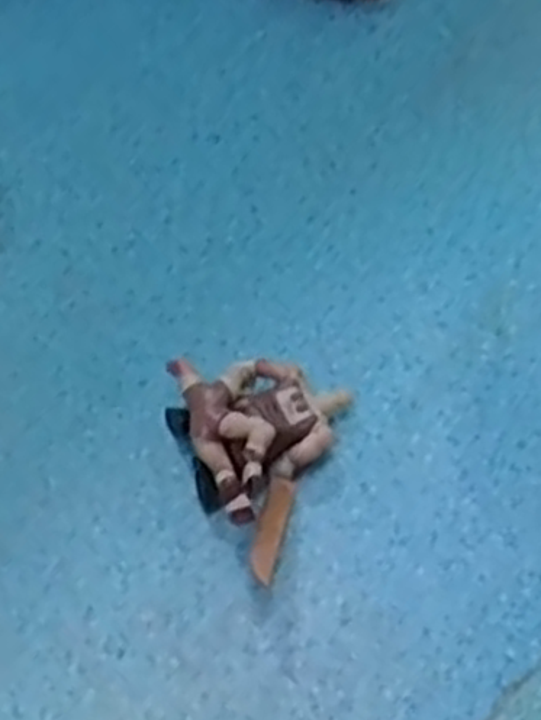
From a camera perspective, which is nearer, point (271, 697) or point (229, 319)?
point (271, 697)

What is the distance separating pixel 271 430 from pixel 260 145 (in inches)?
5.63

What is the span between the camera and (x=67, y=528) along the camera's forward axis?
346 millimetres

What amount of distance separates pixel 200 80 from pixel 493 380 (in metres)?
0.18

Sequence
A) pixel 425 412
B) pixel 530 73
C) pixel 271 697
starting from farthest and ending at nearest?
pixel 530 73 > pixel 425 412 > pixel 271 697

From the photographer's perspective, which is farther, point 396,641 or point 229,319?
point 229,319

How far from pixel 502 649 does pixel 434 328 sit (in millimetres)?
118

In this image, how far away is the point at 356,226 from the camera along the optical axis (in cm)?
40.5

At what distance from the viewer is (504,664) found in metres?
0.33

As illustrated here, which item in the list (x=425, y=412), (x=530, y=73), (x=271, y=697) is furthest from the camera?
(x=530, y=73)

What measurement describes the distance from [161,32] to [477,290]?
0.594 ft

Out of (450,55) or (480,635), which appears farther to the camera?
(450,55)

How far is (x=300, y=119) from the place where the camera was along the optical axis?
43.1 cm

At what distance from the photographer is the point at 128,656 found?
32.6cm

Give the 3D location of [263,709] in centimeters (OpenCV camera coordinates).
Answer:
(-0.2, 10.7, 31.9)

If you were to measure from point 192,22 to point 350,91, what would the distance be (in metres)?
0.08

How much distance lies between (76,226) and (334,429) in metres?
0.13

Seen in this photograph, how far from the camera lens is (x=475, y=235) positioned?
0.40 meters

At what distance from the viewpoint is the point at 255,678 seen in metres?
0.32

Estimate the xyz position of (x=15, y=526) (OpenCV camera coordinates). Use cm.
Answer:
(-8.4, 5.5, 34.6)

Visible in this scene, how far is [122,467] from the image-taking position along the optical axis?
14.06 inches

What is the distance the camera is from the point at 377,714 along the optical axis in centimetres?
31.7

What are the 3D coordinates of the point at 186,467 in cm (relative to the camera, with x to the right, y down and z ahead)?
(-2.8, 3.6, 35.4)
